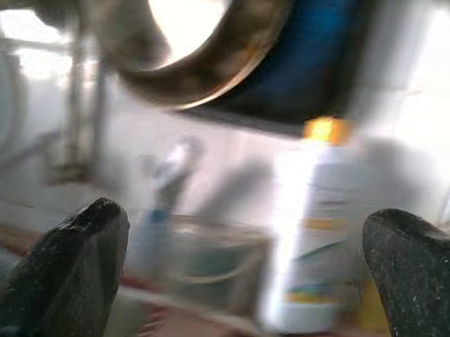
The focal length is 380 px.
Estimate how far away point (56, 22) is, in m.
0.506
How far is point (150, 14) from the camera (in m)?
0.403
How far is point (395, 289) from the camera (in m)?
0.085
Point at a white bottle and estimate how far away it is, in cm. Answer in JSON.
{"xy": [318, 182], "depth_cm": 36.2}
